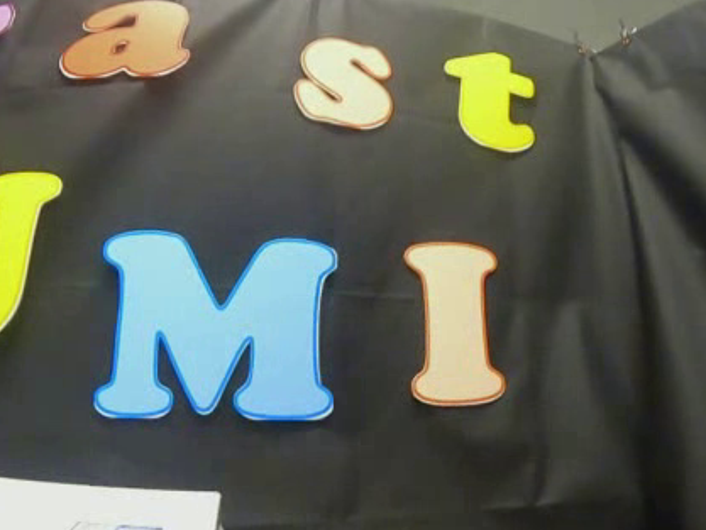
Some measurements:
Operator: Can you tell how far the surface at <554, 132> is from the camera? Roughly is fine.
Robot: ~103 centimeters.
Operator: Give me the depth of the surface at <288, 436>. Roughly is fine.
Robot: ~74 centimeters.
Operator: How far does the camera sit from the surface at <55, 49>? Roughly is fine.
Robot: ~82 centimeters.
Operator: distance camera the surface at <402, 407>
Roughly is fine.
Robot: ~79 centimeters.
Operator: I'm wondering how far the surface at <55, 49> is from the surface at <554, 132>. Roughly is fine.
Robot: ~96 centimeters.
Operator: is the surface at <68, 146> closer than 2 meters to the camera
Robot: Yes.
